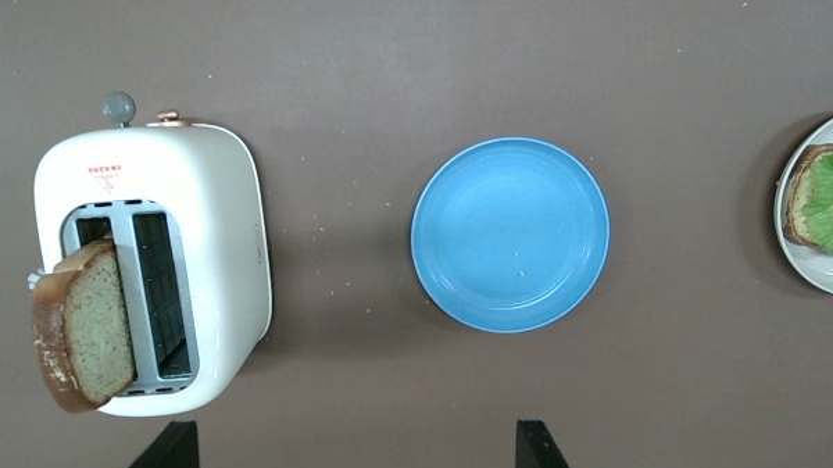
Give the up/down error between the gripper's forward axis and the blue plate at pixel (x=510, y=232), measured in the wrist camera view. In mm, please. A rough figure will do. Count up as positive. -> 24
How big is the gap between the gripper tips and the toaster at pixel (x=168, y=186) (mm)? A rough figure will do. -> 284
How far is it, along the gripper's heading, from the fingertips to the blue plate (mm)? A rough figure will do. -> 392
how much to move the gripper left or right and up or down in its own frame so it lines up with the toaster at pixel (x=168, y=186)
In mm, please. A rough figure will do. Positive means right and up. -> [-152, 73]
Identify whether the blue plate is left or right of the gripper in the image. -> right
